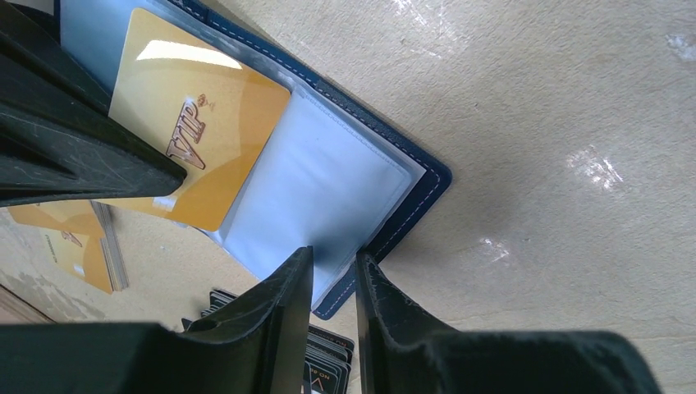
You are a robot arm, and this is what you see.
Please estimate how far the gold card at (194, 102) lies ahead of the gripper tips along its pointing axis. Around 29 mm
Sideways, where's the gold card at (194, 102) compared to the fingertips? 49 mm left
